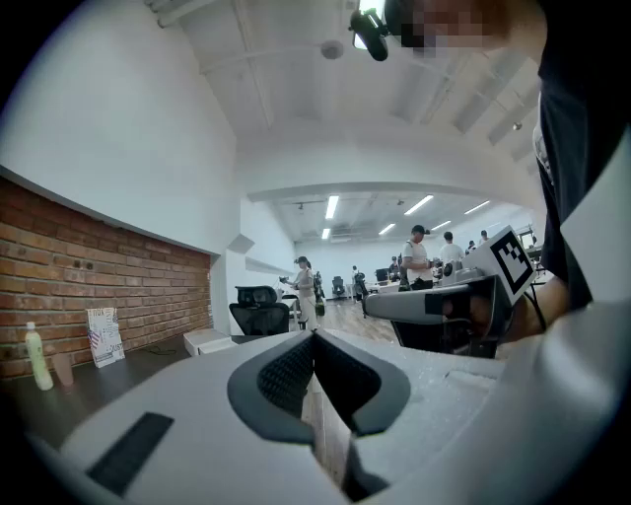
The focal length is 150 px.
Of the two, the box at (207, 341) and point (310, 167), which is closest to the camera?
The box at (207, 341)
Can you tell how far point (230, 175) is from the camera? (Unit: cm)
Around 156 cm
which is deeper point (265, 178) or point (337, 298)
Point (337, 298)
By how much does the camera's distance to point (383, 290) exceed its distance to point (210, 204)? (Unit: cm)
Around 207 cm
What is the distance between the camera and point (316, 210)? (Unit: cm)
Around 412 cm
